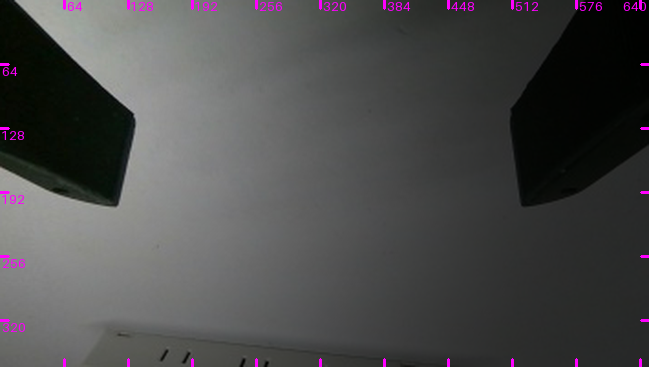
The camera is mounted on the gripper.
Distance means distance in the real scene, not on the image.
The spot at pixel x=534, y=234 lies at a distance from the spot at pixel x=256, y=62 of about 12 centimetres.
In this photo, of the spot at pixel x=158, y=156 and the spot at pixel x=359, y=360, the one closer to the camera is the spot at pixel x=158, y=156.
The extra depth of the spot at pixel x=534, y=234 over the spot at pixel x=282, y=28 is 2 centimetres.
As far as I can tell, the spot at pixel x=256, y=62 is 14 centimetres from the camera.
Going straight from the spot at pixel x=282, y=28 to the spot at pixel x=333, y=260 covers 10 centimetres.
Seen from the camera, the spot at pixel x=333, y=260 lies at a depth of 18 centimetres.
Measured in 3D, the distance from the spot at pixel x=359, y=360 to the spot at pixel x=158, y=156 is 14 centimetres.
